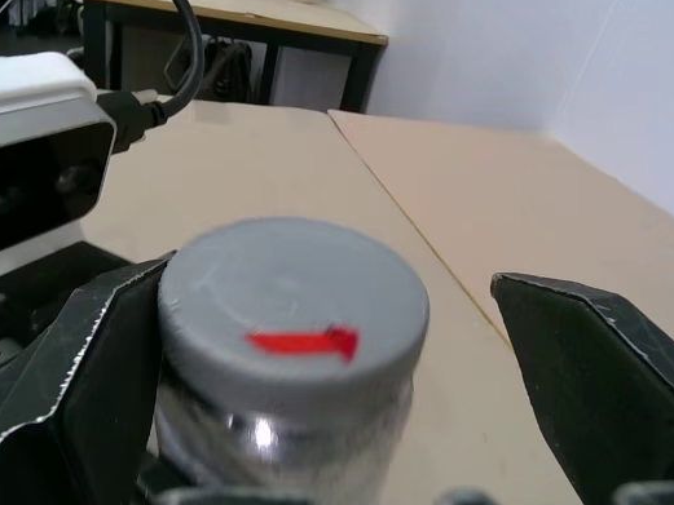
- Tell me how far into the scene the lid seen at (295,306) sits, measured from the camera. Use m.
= 0.083
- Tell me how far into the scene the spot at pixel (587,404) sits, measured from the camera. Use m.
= 0.077
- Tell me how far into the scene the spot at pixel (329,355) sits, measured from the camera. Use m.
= 0.078
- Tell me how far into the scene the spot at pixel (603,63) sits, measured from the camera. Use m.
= 0.732
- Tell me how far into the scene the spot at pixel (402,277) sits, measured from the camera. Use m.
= 0.098
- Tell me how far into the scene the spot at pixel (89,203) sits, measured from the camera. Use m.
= 0.151
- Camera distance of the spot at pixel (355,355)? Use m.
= 0.080
